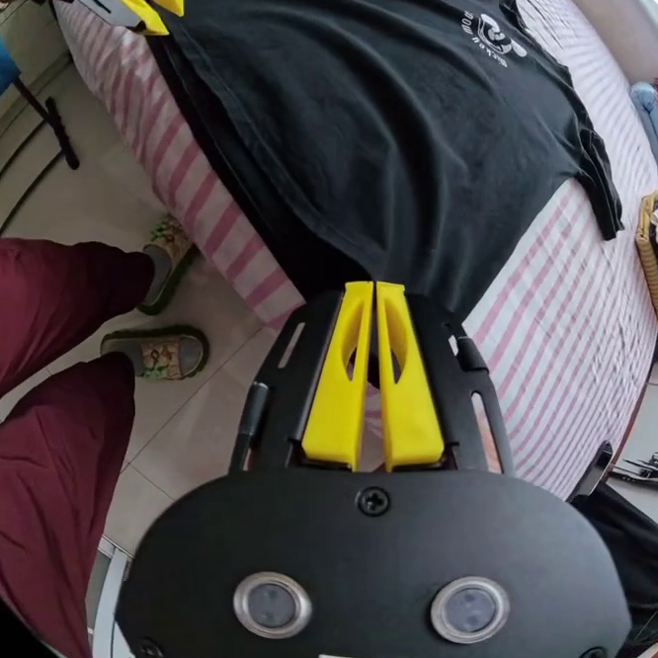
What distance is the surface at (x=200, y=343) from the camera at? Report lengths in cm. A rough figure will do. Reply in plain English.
It's about 80 centimetres away.
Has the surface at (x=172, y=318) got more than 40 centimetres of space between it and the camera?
Yep.
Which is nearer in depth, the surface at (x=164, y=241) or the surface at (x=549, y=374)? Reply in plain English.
the surface at (x=549, y=374)
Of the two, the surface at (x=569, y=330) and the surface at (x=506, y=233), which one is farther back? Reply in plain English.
It would be the surface at (x=569, y=330).
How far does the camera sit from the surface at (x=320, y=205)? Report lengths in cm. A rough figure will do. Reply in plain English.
The camera is 23 centimetres from the surface at (x=320, y=205).
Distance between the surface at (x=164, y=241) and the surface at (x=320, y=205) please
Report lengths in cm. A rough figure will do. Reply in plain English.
Best guess: 63 centimetres.
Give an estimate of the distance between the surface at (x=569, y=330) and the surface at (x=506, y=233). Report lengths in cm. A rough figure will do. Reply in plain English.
Approximately 24 centimetres.
